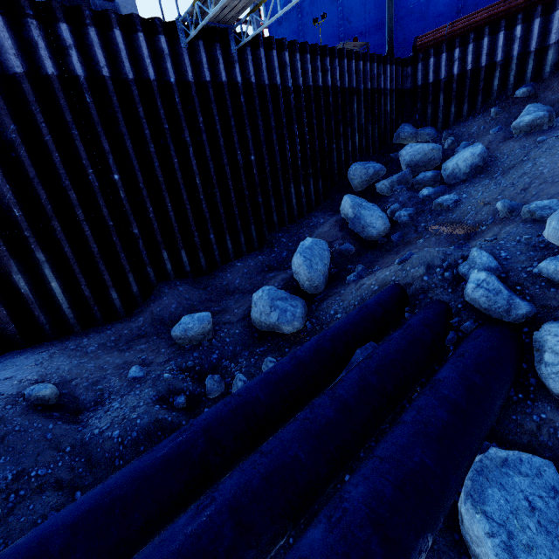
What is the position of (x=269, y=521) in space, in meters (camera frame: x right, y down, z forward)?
(-0.08, 1.92, 2.22)

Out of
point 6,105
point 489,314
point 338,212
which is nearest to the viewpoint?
point 489,314

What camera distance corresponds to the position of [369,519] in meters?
2.02

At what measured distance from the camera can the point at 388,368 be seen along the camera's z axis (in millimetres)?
3391

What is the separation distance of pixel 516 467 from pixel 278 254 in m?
7.45

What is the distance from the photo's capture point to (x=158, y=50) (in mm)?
6730

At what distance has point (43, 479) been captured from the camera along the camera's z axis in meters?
3.86

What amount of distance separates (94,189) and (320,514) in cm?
733

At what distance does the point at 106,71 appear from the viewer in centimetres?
612

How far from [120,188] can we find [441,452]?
25.3ft

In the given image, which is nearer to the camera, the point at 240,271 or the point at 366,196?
the point at 240,271

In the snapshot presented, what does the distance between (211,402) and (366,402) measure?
3.05 m

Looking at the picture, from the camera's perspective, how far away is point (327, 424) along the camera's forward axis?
280 centimetres

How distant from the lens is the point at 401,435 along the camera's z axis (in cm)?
258

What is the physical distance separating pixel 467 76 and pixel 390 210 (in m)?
7.88

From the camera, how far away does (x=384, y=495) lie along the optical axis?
7.01 feet

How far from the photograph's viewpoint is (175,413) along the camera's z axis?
4684 millimetres

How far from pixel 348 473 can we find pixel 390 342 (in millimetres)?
1689

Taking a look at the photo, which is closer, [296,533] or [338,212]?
[296,533]

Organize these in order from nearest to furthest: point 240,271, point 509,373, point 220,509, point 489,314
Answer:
point 220,509, point 509,373, point 489,314, point 240,271

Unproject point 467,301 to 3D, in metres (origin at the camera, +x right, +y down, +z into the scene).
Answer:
(2.89, 0.34, 4.29)

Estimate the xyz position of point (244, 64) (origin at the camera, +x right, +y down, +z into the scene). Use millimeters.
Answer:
(-1033, -6289, 8164)

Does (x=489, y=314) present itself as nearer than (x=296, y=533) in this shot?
No
